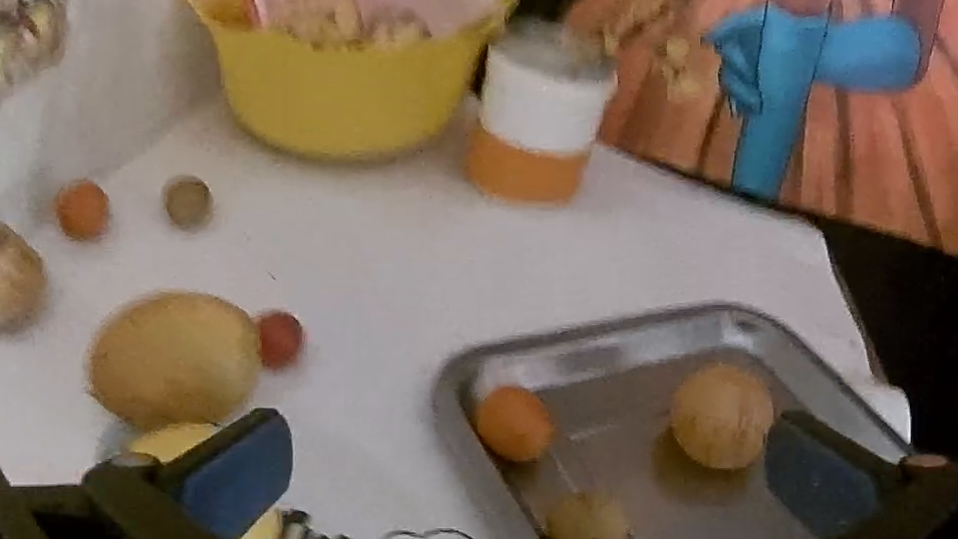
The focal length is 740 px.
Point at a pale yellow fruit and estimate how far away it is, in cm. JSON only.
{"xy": [720, 420], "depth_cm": 29.8}
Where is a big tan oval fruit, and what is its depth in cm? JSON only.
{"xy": [180, 356], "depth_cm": 23.4}
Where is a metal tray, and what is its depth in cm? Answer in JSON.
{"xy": [709, 538], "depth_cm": 27.8}
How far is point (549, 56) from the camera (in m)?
0.450
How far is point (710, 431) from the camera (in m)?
0.299
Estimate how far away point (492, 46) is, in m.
0.456
